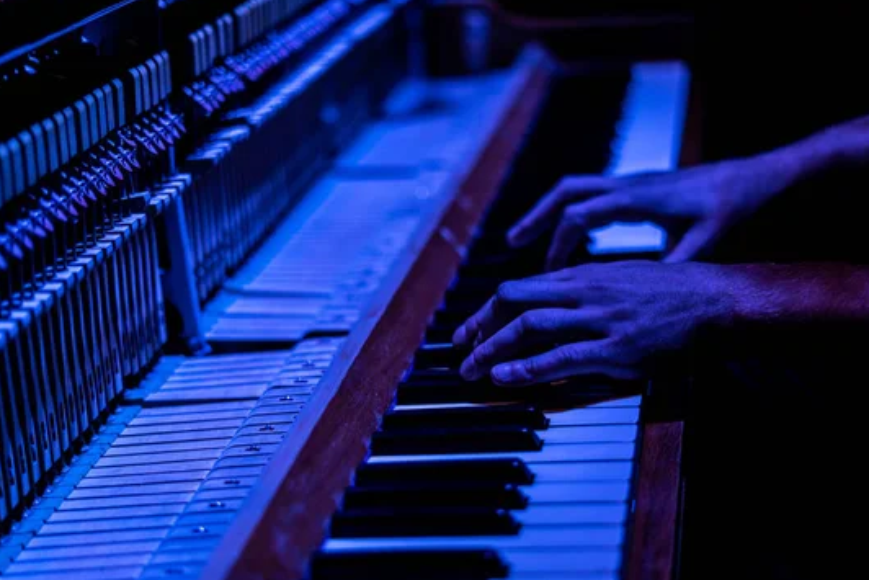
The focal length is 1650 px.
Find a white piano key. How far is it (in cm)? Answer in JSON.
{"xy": [495, 541], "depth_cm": 77.7}
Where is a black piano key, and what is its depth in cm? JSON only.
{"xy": [423, 522], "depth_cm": 78.8}
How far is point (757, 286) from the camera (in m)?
0.922
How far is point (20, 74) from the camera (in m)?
0.837
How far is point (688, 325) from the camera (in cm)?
90.4
